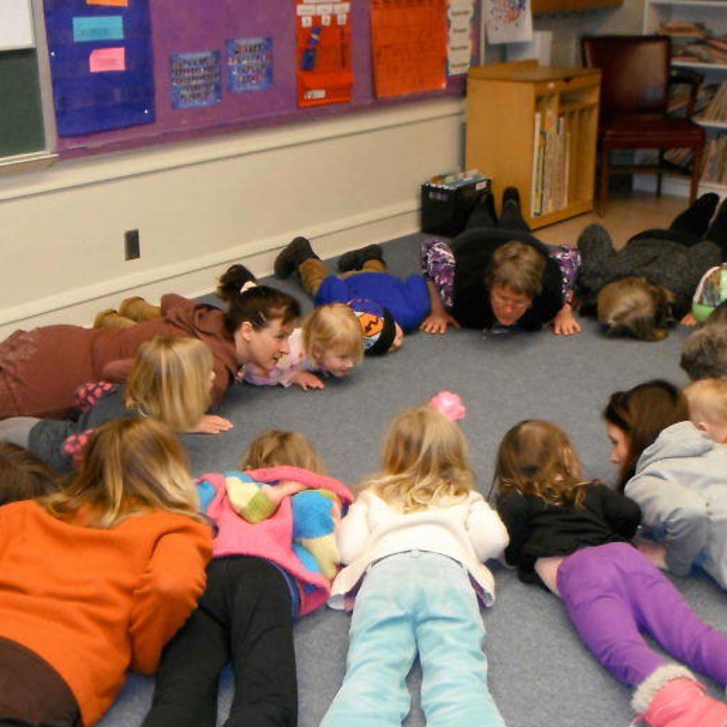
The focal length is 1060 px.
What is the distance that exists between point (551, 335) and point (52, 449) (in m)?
1.87

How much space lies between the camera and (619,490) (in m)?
2.32

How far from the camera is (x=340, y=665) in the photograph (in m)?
2.01

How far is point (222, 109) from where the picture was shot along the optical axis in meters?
4.11

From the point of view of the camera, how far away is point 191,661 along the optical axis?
74.1 inches

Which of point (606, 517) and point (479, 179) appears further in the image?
point (479, 179)

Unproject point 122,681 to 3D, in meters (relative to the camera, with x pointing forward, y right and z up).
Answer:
(1.88, -0.42, -0.56)

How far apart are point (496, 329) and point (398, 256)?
41.0 inches

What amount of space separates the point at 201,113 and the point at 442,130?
59.4 inches

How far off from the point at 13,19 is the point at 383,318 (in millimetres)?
1475

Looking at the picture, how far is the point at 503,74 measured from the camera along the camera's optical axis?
5.06m

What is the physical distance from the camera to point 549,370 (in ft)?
11.2

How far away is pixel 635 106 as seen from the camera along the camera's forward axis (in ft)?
18.0

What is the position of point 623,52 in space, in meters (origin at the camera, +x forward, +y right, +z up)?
(5.44, 1.34, 1.60)

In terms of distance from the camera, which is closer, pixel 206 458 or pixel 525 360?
pixel 206 458

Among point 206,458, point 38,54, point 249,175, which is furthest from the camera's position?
point 249,175

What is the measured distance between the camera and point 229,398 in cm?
326

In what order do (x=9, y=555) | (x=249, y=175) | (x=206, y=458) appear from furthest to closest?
(x=249, y=175) → (x=206, y=458) → (x=9, y=555)

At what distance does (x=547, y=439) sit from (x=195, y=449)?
1118 mm

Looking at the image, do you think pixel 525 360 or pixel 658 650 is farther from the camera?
pixel 525 360

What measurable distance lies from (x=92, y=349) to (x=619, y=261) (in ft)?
6.50

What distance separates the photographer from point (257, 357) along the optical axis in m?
3.16

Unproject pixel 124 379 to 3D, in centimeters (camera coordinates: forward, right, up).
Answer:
(288, -64, -4)
